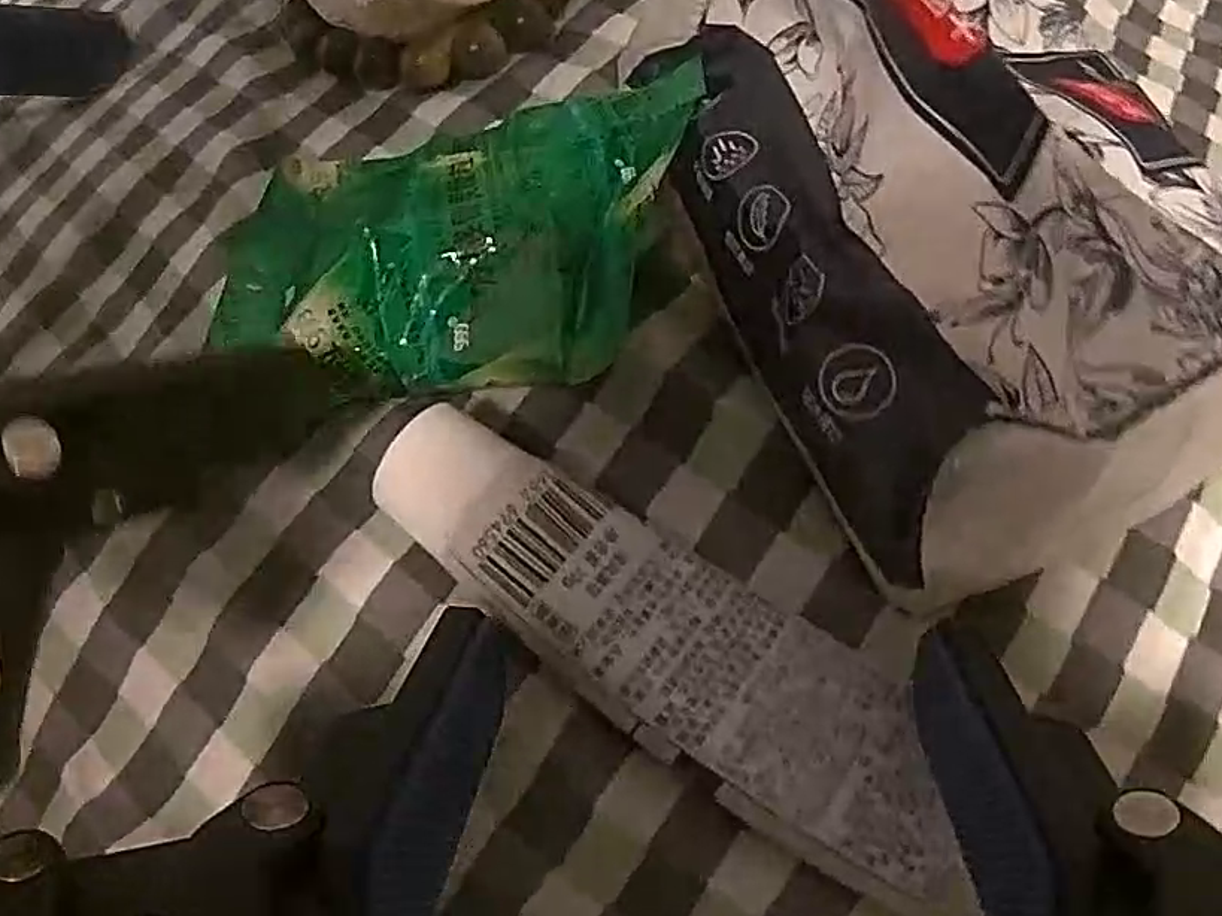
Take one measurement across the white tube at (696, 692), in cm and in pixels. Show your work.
Real span ≈ 2.7 cm
Edges: (658, 756), (758, 593)
Span in pixels = sqrt((758 - 658)^2 + (756 - 593)^2) = 191 px
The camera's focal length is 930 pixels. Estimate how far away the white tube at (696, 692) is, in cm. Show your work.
Depth = focal length * real span / span in pixels = 930 * 2.7 / 191 = 13.1 cm
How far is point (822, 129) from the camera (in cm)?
13.2
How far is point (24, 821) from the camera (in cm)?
10.9
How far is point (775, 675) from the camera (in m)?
0.12
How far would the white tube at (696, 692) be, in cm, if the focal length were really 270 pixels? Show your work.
Depth = focal length * real span / span in pixels = 270 * 2.7 / 191 = 3.8 cm
